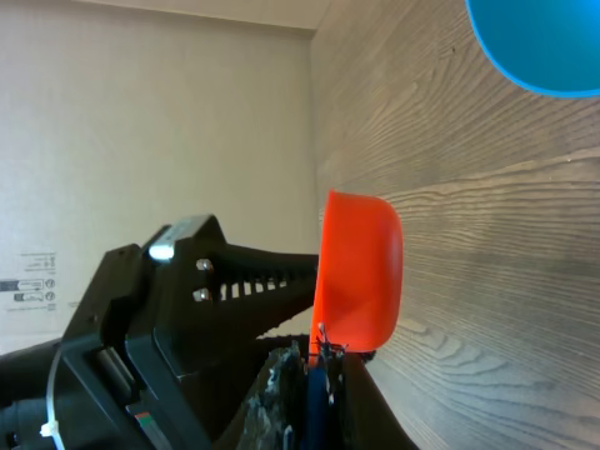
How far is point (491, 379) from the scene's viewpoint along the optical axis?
344 mm

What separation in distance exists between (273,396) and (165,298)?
0.086 meters

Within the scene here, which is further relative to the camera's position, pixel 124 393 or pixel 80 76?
pixel 80 76

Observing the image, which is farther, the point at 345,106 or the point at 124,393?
the point at 345,106

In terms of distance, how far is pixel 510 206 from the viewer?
310mm

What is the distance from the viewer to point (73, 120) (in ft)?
2.556

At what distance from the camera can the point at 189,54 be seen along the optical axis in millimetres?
812

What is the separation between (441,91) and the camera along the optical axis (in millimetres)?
394

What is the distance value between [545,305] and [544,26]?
19.1 cm

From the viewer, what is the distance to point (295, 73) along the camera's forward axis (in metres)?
0.864

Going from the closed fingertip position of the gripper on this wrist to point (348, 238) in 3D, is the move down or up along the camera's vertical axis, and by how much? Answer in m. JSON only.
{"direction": "up", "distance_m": 0.030}

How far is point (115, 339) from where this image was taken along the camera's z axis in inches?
5.30

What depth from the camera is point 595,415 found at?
9.74 inches

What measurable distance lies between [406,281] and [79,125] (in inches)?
26.23

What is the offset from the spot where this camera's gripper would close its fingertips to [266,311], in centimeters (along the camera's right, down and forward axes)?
(-1.8, -0.3, 5.1)

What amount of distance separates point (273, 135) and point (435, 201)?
522 mm

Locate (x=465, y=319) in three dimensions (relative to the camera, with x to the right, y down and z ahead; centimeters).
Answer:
(15.8, 9.0, 37.6)

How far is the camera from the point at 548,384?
284 mm

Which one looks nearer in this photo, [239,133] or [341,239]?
[341,239]

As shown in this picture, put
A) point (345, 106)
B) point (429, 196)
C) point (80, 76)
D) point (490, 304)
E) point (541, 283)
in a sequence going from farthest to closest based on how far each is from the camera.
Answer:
point (80, 76)
point (345, 106)
point (429, 196)
point (490, 304)
point (541, 283)

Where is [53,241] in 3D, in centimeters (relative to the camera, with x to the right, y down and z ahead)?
(-45.6, 3.1, 78.1)

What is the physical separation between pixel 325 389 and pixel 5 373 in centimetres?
14.0

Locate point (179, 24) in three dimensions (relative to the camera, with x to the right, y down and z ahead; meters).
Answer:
(-0.230, -0.385, 0.790)

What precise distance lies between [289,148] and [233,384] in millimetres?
763

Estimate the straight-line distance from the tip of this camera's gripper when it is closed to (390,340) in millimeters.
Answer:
477

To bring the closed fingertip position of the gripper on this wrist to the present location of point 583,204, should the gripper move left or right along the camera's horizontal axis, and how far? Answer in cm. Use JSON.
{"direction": "right", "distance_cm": 17.6}

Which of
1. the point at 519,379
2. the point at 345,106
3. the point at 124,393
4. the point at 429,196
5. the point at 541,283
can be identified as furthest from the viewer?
the point at 345,106
